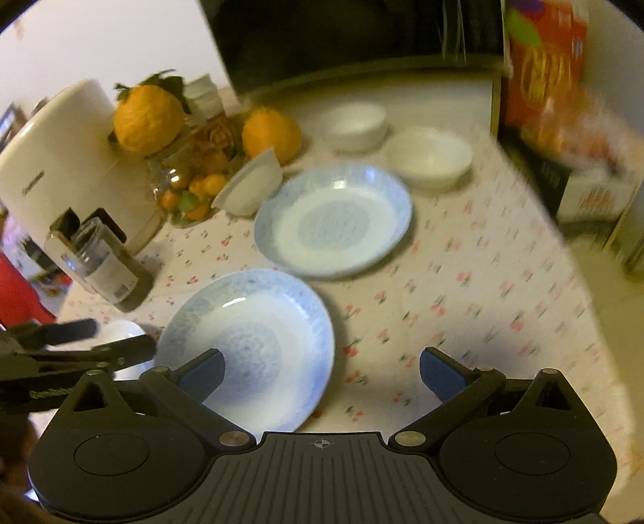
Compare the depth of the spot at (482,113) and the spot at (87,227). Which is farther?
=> the spot at (482,113)
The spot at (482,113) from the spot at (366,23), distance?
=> 11.2 in
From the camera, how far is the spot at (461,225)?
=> 12.1 in
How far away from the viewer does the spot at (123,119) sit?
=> 10.6 in
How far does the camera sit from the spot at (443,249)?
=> 11.6 in
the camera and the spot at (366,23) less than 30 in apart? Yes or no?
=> yes
